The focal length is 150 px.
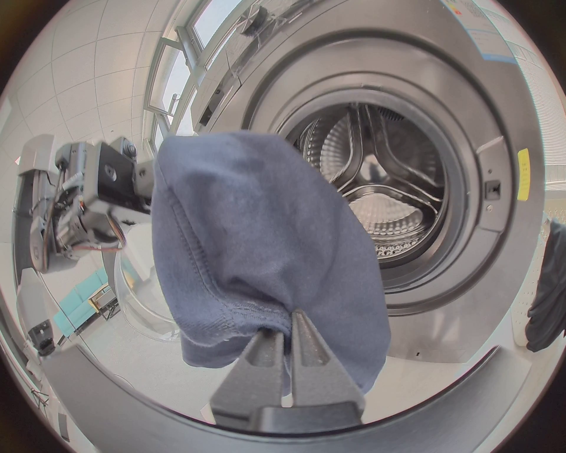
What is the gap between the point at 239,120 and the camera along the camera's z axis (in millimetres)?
238

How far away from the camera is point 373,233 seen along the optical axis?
0.49 meters

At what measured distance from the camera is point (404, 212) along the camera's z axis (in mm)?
398

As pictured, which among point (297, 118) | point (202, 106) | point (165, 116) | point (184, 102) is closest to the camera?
point (297, 118)

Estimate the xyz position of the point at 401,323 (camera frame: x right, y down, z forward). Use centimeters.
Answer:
(24.0, 19.7, 22.9)

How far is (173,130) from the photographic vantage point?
187.6 centimetres

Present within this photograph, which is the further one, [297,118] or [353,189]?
[353,189]

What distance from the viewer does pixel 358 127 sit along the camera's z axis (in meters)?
0.36

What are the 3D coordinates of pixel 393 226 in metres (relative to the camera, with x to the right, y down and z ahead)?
(0.366, 0.002, 0.436)

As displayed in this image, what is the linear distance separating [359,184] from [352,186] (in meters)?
0.02

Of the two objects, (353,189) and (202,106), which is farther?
(353,189)

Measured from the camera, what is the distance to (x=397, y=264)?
0.803 feet

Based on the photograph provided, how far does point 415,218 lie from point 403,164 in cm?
17.4

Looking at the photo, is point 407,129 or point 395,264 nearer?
point 395,264

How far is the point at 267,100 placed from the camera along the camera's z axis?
196mm

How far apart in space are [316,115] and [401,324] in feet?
1.33

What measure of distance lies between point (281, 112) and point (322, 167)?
34.4cm

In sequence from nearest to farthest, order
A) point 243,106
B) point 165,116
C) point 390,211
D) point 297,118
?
point 297,118
point 243,106
point 390,211
point 165,116

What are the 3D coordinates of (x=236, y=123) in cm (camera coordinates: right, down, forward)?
(-8.6, -19.2, 24.5)

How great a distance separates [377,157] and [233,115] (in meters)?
0.38

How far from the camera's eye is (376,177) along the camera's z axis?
1.303 ft

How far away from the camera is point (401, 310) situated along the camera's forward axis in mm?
219

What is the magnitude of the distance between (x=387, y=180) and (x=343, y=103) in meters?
0.33
